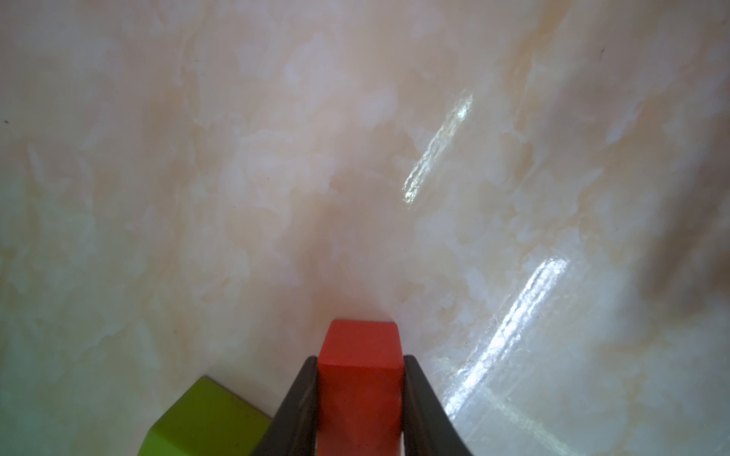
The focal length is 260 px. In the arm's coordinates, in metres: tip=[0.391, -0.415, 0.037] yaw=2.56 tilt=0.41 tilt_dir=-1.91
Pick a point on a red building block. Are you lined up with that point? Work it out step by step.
Red building block: at (359, 379)
Where the gripper would land: (360, 367)
Error right in the image ≈ 0.002 m
Error up in the image ≈ 0.005 m, after correcting for the viewing angle (in raw pixels, the point is below the landing spot)
Image right, in the arm's axes = (cos(yaw), sin(yaw)) = (cos(2.56), sin(2.56)) = (-0.836, 0.549)
Image up, in the arm's axes = (-sin(yaw), cos(yaw)) = (-0.549, -0.836)
Move = error right × image right + error up × image up = 0.002 × (-0.836, 0.549) + 0.005 × (-0.549, -0.836) = (-0.004, -0.003) m
Target = tip + move = (0.391, -0.415) + (-0.004, -0.003) = (0.387, -0.418) m
Length of the move = √((-0.004)² + (-0.003)²) = 0.005 m
Lined up (within 0.02 m)? 0.005 < 0.02, so yes
